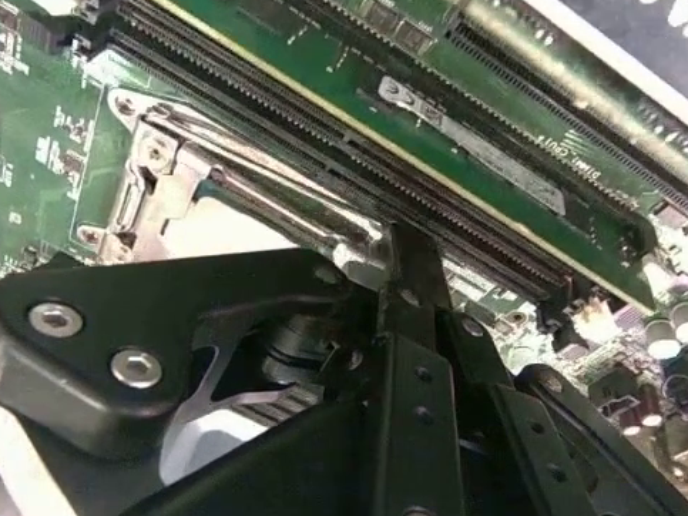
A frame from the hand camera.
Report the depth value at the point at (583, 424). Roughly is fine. 11 cm
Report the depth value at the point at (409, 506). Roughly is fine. 7 cm
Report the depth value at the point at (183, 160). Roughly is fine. 15 cm
